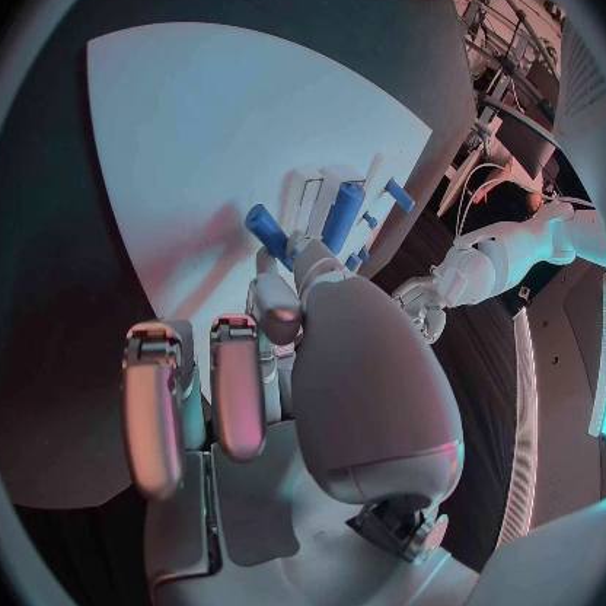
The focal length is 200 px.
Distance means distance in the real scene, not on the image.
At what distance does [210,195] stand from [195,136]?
0.029m

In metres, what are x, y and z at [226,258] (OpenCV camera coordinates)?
(-0.057, -0.026, 0.138)

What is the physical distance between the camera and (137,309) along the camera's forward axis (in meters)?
0.105

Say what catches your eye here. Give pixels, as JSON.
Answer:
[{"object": "small blue peg", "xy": [265, 230]}]

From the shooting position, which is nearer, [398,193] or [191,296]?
[191,296]

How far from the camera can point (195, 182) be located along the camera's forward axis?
86 millimetres

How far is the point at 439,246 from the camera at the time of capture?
1579 millimetres

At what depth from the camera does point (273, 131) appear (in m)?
0.097

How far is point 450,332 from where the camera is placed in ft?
3.764

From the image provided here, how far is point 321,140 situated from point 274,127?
0.043m

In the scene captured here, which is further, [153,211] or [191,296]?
[191,296]

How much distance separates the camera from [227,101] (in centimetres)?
7.0

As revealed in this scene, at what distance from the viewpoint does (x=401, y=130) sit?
0.178 m

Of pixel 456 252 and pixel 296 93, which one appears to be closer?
pixel 296 93

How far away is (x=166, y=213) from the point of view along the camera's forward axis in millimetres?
83

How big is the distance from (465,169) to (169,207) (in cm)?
169.1

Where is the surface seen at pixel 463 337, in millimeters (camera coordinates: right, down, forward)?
(1222, 210, 1182)

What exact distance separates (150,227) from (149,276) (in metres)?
0.026
